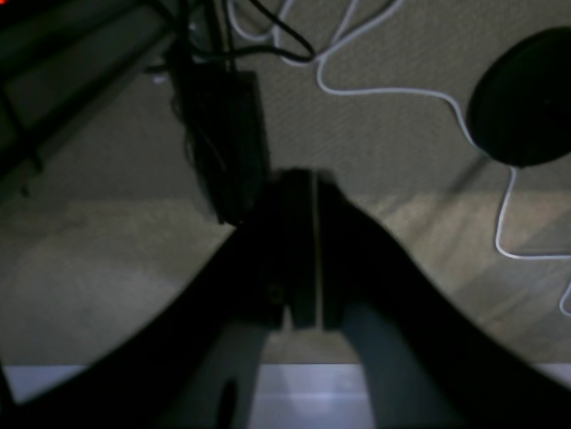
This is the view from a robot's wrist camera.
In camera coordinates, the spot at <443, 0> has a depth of 501 mm.
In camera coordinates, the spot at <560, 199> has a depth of 741 mm.
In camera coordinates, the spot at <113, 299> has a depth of 942 mm.
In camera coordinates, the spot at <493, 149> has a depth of 629 mm.
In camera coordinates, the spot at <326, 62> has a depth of 561 mm.
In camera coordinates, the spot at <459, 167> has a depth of 681 mm.
